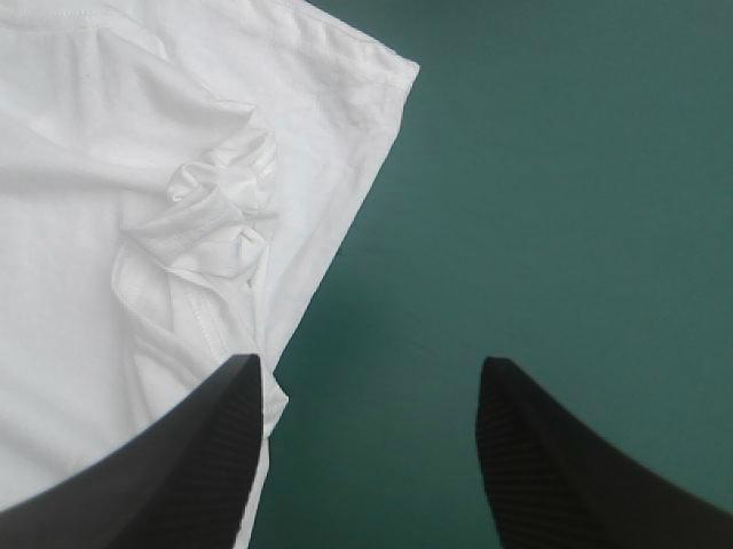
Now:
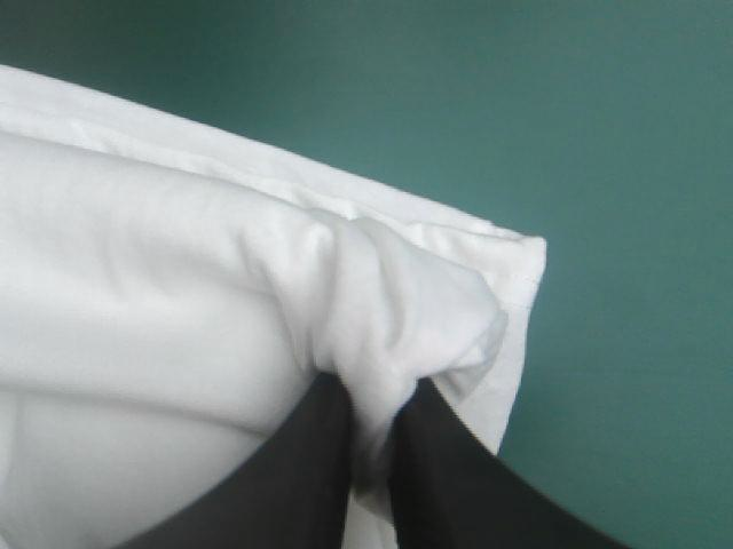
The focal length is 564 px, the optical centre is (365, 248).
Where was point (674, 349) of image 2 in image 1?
[477, 135]
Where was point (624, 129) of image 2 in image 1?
[470, 18]
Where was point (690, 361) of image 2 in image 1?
[484, 143]
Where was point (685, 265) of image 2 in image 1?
[489, 94]
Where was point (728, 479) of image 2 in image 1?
[494, 205]
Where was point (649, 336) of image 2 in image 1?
[466, 127]
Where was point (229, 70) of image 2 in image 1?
out of view
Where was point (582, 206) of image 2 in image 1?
[442, 54]
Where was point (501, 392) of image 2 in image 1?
[385, 138]
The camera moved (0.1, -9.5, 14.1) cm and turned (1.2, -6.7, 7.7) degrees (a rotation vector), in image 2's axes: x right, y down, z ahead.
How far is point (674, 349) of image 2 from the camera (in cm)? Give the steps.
In image 1: (477, 135)
Lens distortion: small
Corrected for the turn = (477, 135) rotated by (-1.2, 6.7, -7.7) degrees = (531, 125)
Parallax in y = 125 - 349 = -224 px
Pixels from centre = 125 - 248 = -123 px
Depth = (focal length * move down - pixels from centre * move ahead) / parallax = (564 * (-9.5) - (-123) * 14.1) / (-224) = (-5358 - (-1734.3)) / (-224) = -3623.7 / (-224) = 16.2 cm
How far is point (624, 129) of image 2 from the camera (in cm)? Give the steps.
In image 1: (470, 18)
Lens distortion: small
Corrected for the turn = (470, 18) rotated by (-1.2, 6.7, -7.7) degrees = (507, 9)
Parallax in y = 9 - 129 = -120 px
Pixels from centre = 9 - 248 = -239 px
Depth = (focal length * move down - pixels from centre * move ahead) / parallax = (564 * (-9.5) - (-239) * 14.1) / (-120) = (-5358 - (-3369.9)) / (-120) = -1988.1 / (-120) = 16.6 cm
